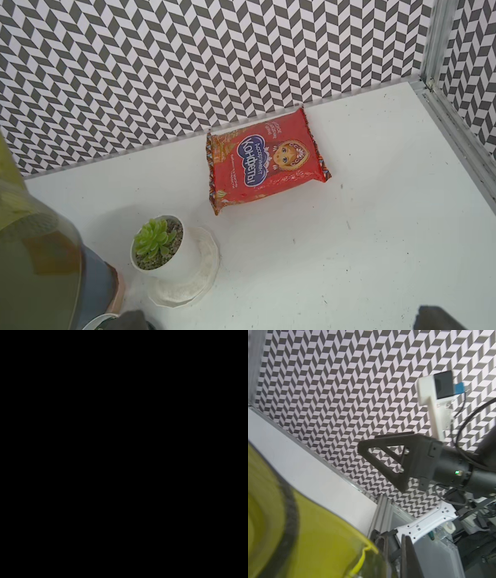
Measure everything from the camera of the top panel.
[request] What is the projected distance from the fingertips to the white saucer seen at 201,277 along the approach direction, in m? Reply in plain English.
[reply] Approximately 0.271 m.
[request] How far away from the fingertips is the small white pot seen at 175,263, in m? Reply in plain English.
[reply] I estimate 0.367 m.
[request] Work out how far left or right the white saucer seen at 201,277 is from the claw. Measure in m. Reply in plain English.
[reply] Should be 0.095 m left.
